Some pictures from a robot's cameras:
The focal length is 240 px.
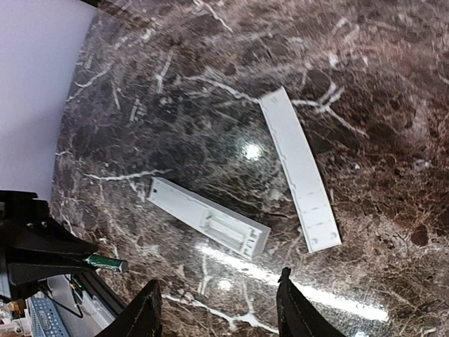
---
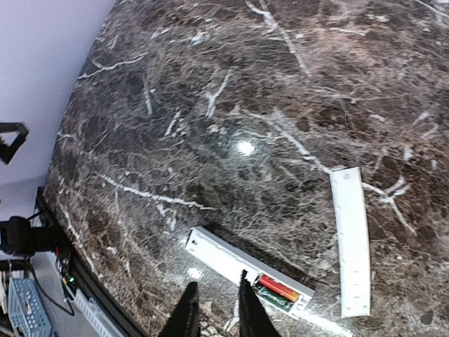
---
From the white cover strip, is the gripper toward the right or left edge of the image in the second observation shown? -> left
